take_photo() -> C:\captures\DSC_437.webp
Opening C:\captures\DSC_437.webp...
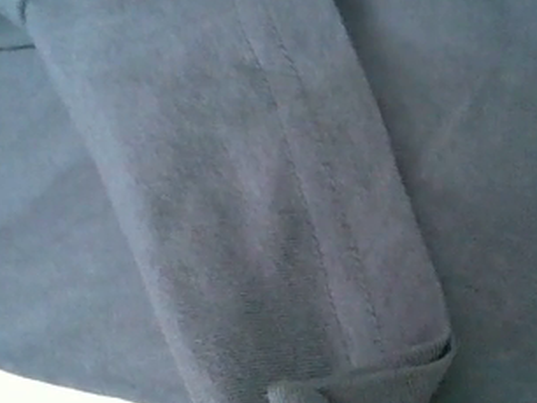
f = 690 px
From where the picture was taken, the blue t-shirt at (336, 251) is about 15 cm away.
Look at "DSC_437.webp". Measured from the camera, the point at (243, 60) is 17 cm away.
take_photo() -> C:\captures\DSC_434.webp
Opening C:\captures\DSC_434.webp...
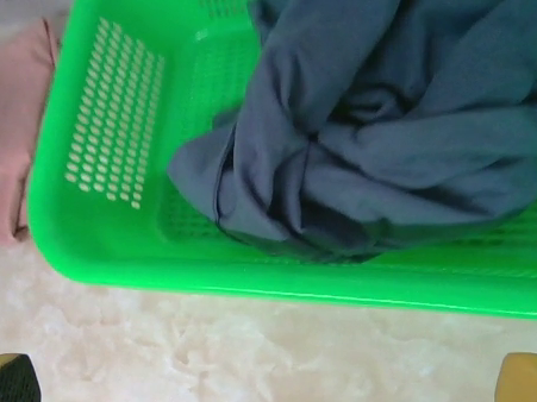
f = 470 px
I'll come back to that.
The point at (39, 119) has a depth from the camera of 44 cm.
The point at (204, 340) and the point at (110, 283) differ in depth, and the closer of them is the point at (110, 283).
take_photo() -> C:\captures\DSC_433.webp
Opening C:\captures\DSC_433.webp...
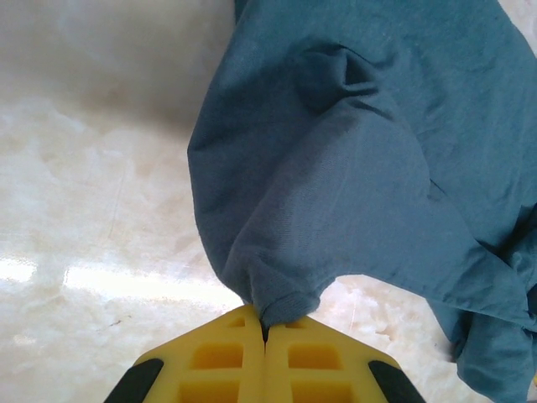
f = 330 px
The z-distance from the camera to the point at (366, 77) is 20 cm.
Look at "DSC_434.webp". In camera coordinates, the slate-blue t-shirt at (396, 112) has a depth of 26 cm.
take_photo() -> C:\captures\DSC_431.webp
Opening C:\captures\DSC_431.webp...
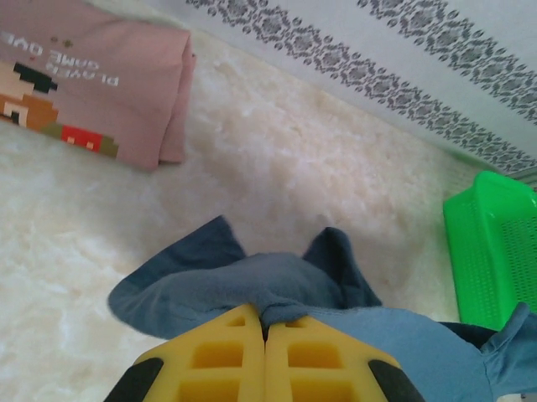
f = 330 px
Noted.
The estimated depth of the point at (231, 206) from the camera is 48 cm.
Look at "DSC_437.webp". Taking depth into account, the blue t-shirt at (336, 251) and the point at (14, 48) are 15 cm apart.
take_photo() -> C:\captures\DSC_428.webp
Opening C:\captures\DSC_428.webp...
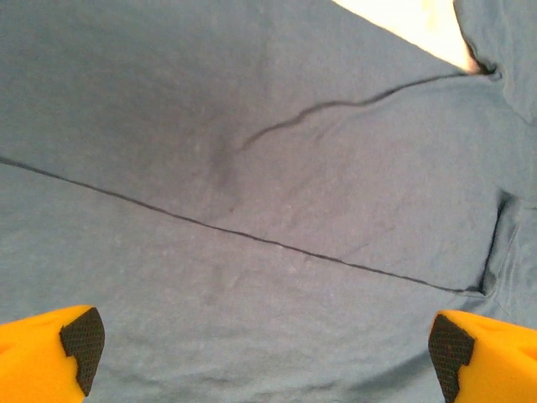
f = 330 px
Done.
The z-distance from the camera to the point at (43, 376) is 7 cm.
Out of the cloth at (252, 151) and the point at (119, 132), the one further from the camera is the cloth at (252, 151).
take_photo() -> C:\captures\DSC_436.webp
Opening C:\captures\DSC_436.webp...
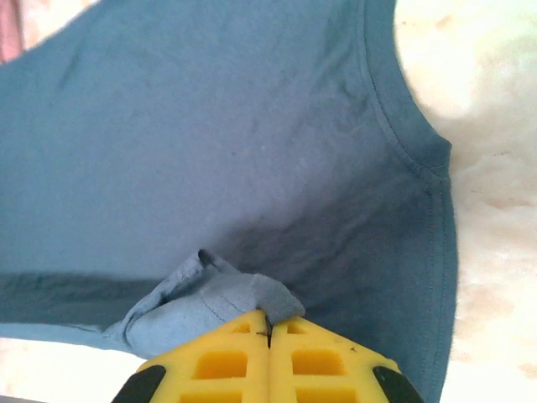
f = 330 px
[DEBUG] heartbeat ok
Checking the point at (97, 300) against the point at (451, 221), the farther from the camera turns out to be the point at (97, 300).
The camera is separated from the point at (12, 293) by 41 cm.
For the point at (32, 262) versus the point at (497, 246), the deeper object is the point at (32, 262).
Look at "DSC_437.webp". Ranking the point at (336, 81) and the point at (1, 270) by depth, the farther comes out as the point at (1, 270).
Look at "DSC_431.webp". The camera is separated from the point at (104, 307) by 37 cm.
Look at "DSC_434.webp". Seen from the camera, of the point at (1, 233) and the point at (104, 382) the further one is the point at (1, 233).
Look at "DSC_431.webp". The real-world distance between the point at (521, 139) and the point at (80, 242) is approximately 87 cm.
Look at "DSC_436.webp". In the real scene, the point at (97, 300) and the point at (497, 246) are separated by 34 cm, point to point.
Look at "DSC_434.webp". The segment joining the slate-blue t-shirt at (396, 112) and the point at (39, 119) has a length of 33 cm.
